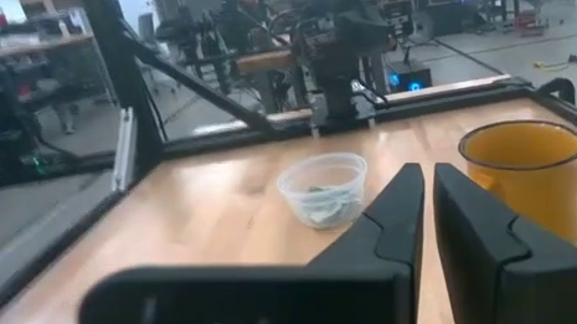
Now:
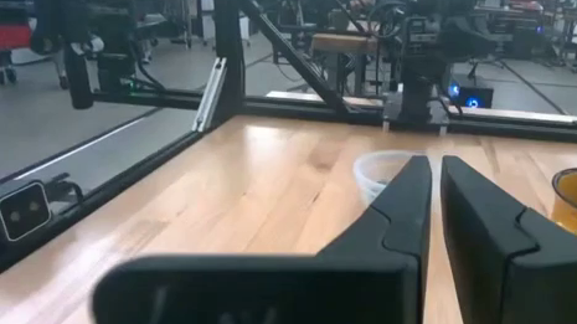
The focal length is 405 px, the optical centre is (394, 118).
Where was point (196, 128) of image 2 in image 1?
[117, 187]
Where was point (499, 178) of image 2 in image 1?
[430, 153]
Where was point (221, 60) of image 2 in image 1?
[127, 111]
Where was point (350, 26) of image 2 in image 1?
[273, 42]
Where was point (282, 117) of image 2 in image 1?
[209, 152]
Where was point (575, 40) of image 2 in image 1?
[498, 3]
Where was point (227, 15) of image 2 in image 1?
[121, 65]
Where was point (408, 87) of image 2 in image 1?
[328, 89]
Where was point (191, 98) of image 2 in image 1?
[110, 158]
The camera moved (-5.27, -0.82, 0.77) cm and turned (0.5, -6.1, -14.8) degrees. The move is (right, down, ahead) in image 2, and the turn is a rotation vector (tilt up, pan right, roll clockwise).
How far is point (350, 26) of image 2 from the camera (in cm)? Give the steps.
In image 1: (273, 42)
Lens distortion: small
With the camera's turn undone = (273, 42) rotated by (-0.5, 6.1, 14.8) degrees = (341, 25)
Disparity in x = 341 - 350 = -9 px, too small to triangulate
Estimated depth ≈ 231.0 cm
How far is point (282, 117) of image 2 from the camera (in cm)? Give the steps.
In image 1: (209, 152)
Lens distortion: small
With the camera's turn undone = (209, 152) rotated by (-0.5, 6.1, 14.8) degrees = (256, 113)
Disparity in x = 256 - 282 = -26 px
Pixels from centre = 256 - 394 = -138 px
Depth = (focal length * move right - pixels from centre * move ahead) / disparity = (405 * (-5.27) - (-138) * 0.77) / (-26) = (-2134.35 - (-106.26)) / (-26) = -2028.09 / (-26) = 78.0 cm
